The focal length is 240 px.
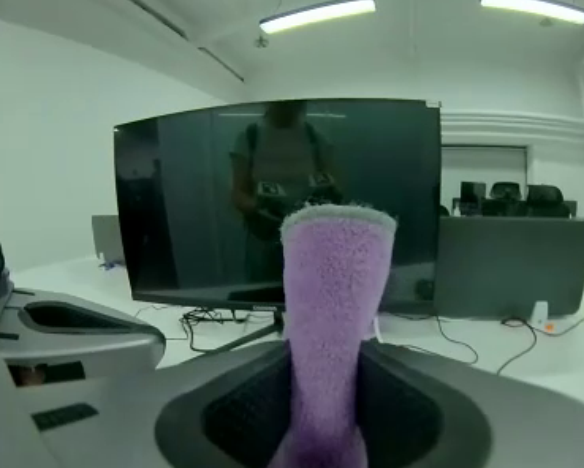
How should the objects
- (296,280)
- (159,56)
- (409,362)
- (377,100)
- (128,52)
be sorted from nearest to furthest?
1. (409,362)
2. (296,280)
3. (377,100)
4. (128,52)
5. (159,56)

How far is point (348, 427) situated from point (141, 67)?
10.492 feet

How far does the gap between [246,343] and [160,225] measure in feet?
0.958

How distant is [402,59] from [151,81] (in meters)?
3.085

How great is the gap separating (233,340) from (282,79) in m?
3.842

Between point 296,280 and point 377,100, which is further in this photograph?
point 377,100

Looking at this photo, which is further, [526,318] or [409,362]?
[526,318]

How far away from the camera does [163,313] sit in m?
0.639

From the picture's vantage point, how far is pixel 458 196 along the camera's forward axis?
274.0 centimetres

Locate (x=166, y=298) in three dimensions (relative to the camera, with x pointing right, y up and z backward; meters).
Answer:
(-0.260, -0.133, -0.469)

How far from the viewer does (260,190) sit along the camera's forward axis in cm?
39.4

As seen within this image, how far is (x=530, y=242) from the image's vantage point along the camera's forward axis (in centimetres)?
37.3

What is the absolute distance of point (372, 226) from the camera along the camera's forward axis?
0.104m

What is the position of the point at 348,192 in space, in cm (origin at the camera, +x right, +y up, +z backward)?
(9.1, 6.8, -37.2)

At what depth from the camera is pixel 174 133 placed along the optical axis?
39.4 cm

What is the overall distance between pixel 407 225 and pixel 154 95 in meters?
2.986

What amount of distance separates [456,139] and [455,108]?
0.408 m

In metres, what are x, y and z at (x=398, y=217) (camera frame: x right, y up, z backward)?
(0.174, 0.027, -0.366)

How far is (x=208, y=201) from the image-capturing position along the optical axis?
0.413 m

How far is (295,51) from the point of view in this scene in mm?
3089

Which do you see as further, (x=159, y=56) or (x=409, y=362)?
(x=159, y=56)

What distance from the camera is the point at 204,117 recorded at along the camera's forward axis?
0.380m

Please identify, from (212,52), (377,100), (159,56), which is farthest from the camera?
(212,52)
